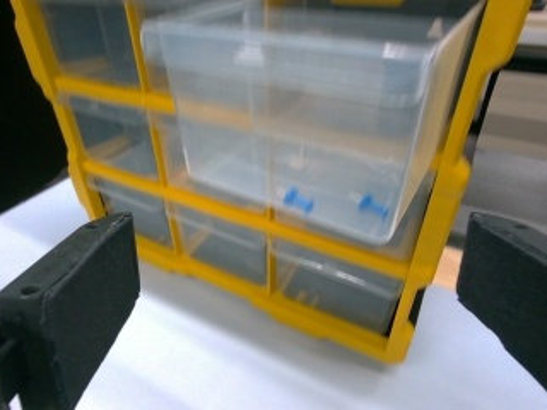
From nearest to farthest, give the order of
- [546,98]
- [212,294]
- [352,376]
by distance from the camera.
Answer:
[352,376]
[212,294]
[546,98]

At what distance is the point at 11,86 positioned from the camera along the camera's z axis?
119.5cm

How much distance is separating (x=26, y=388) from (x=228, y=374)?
0.976 feet

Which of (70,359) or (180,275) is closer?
(70,359)

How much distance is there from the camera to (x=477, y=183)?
172.2cm

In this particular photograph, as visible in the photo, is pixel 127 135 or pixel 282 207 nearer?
pixel 282 207

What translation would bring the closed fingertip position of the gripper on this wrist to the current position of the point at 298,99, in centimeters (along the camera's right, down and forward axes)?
(0.4, -4.7, 3.2)

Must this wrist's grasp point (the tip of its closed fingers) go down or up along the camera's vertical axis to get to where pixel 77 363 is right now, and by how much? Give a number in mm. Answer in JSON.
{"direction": "down", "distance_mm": 24}

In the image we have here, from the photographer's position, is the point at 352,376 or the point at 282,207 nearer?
the point at 282,207

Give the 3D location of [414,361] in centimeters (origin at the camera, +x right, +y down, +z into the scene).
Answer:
(13.0, 14.5, 34.5)

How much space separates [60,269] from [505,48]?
0.201 m

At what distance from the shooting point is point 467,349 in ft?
1.163

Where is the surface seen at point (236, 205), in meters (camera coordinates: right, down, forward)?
(-0.034, 0.001, 0.339)

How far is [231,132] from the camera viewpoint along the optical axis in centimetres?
17.2

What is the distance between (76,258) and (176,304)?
0.349 m

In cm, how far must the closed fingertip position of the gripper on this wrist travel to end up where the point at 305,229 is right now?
20.3

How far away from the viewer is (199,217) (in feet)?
1.185

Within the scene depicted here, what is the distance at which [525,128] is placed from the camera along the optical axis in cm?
122.2

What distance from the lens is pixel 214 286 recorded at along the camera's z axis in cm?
42.3

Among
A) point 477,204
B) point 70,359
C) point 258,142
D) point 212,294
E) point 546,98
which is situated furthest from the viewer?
point 477,204

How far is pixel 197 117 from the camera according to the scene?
6.94 inches

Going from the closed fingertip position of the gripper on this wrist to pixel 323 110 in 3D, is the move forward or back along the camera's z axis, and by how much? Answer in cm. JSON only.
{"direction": "forward", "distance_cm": 3.1}

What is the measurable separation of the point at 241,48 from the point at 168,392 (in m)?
0.302

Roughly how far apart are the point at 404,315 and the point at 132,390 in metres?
0.242

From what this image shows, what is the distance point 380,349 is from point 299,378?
0.248 feet

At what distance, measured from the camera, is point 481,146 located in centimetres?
131.0

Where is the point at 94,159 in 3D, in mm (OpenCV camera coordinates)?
(-202, -51, 414)
